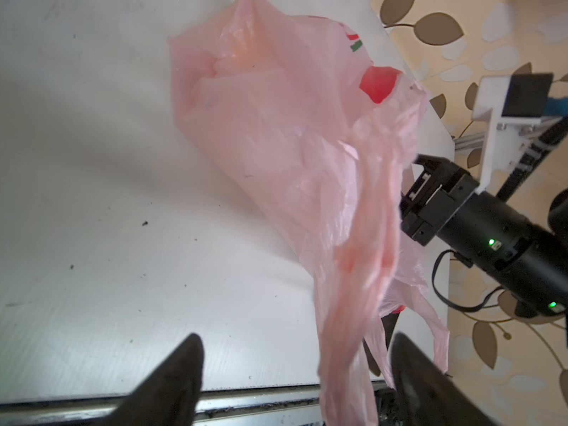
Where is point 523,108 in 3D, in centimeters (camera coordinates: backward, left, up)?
(-17.2, -18.6, 7.6)

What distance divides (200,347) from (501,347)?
0.853m

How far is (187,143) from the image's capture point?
0.858ft

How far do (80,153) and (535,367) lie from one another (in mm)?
946

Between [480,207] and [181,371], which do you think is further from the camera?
[480,207]

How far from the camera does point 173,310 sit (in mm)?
242

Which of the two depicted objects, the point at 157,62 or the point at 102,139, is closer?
the point at 102,139

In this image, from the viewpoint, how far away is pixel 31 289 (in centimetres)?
18.7

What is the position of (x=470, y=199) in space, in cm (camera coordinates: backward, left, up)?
(-19.3, -16.0, 1.1)

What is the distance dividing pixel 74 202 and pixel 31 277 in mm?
58

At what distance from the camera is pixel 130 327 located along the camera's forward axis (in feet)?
0.721

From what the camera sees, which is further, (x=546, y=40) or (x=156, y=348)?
(x=546, y=40)

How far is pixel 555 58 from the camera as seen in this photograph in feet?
1.733

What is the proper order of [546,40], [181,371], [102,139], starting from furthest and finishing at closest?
[546,40] > [102,139] > [181,371]

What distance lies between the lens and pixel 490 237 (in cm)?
18.6

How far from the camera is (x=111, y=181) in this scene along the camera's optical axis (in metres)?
0.220

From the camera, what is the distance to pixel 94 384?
0.203m

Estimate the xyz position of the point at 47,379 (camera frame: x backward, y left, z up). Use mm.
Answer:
(-188, 176, -116)

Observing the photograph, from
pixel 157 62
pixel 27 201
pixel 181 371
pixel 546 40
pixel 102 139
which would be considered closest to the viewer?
pixel 181 371

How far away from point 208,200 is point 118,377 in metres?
0.167

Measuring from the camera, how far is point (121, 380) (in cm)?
21.4

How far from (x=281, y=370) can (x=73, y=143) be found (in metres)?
0.317

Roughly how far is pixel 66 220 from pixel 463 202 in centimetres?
31.9
